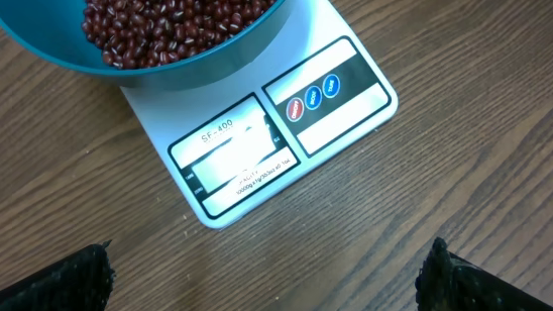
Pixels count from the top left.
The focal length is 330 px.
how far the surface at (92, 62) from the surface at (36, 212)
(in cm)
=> 11.9 cm
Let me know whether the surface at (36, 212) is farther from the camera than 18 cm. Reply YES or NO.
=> YES
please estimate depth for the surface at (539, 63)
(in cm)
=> 23.0 cm
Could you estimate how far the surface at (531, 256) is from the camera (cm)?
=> 20.7 cm
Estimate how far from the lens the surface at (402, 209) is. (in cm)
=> 21.6 cm
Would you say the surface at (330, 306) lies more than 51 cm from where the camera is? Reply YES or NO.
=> NO
